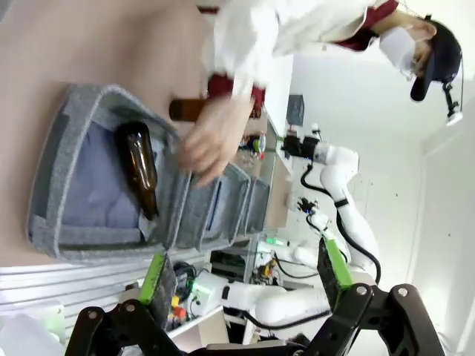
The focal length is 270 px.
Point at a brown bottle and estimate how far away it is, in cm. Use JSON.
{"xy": [132, 135], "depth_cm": 41.4}
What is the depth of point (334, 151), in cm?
94.9
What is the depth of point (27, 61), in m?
0.234
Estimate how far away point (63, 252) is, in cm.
26.5
